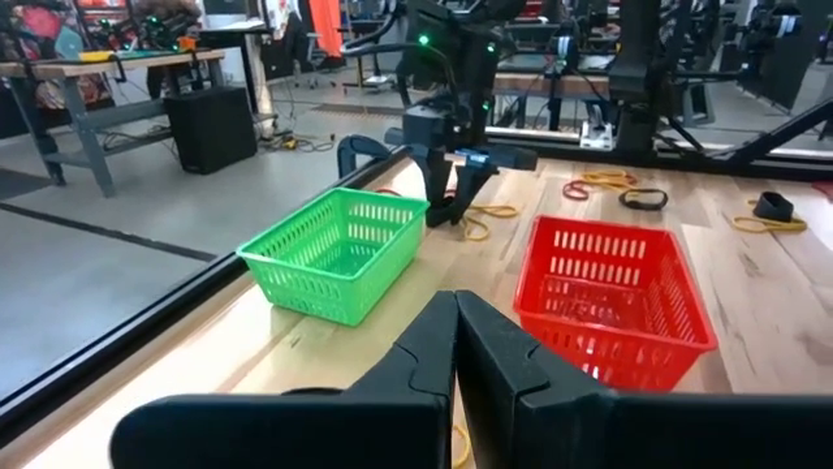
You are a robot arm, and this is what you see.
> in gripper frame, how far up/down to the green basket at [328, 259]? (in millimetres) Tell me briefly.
You'd move 113mm down.
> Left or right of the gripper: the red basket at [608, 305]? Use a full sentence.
In this image, the red basket at [608, 305] sits on the gripper's right.
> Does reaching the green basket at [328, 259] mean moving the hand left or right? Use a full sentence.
Horizontally, the green basket at [328, 259] is offset from the gripper to the left.
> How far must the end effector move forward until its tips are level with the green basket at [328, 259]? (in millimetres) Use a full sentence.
The approach depth from the fingertips to the green basket at [328, 259] is about 301mm.
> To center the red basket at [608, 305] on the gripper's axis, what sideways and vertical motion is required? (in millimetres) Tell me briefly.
The gripper should go 149mm right and 119mm down.
